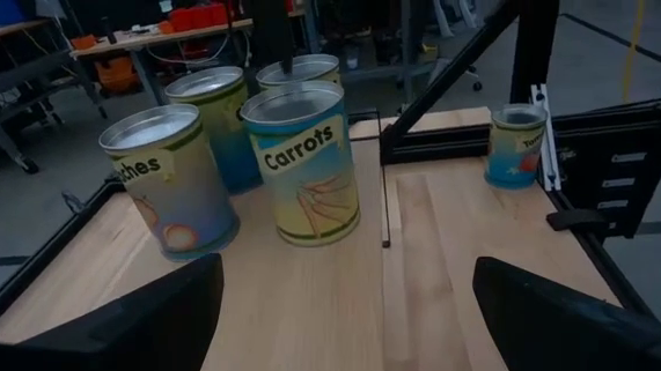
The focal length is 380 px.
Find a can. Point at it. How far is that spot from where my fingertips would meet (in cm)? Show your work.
Where the fingertips would meet: pixel (358, 277), depth: about 11.0 cm
Can: pixel (293, 116), depth: about 23.6 cm
Ahead = object depth - fingertip depth = 23.6 - 11.0 = 12.6 cm
Right of the fingertips: about -2.9 cm
Down from the fingertips: about -7.9 cm
Total distance = sqrt(ahead^2 + right^2 + down^2) = sqrt(12.6^2 + (-2.9)^2 + (-7.9)^2) = 15.2 cm
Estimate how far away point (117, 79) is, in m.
4.527
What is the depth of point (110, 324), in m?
0.063
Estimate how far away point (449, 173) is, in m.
0.592
